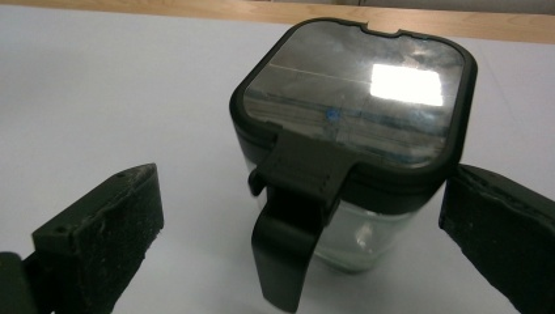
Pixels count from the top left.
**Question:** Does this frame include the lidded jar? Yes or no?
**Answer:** Yes

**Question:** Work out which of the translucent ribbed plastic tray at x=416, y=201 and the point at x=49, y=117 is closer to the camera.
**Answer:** No translucent ribbed plastic tray in this image

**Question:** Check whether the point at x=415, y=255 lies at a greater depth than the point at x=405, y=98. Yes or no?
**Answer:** Yes

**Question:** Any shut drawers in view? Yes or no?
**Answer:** No

